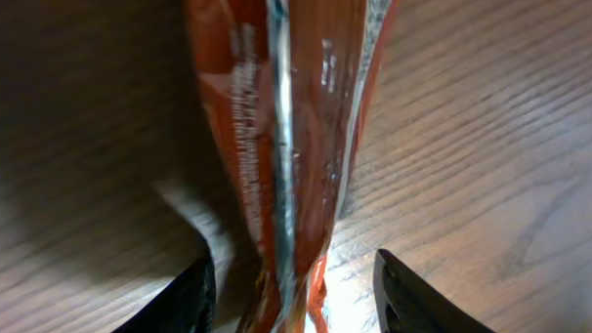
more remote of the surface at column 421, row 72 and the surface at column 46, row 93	surface at column 421, row 72
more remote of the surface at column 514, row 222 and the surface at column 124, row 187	surface at column 514, row 222
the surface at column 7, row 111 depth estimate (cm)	6.6
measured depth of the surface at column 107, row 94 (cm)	7.2
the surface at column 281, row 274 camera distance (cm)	7.3
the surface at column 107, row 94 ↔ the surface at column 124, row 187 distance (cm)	2.4
